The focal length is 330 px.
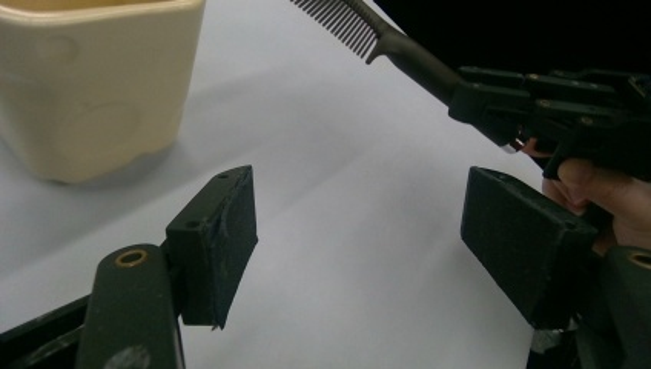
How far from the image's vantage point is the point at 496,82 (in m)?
0.21

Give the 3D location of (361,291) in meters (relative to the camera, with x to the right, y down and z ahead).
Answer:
(0.025, 0.075, 0.234)

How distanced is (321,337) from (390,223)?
0.362 ft

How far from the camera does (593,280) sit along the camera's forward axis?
0.220 feet

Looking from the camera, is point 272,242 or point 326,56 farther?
point 326,56

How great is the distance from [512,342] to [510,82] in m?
0.21

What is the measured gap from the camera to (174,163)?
21.7 centimetres

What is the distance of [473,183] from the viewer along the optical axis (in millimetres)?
103

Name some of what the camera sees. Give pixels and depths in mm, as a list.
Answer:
- comb [369, 39]: 194 mm
- cream square cup [92, 85]: 129 mm

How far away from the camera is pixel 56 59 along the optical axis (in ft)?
0.36

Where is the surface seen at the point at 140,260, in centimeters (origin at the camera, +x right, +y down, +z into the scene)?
(-3.7, 1.5, 6.6)

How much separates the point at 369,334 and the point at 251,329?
0.263 ft

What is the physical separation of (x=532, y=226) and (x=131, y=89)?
159mm

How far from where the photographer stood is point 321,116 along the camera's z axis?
0.30 meters

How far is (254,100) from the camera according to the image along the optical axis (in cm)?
27.5

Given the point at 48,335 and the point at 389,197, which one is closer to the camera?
the point at 48,335

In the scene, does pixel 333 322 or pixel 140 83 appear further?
pixel 333 322

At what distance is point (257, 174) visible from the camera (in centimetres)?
24.2
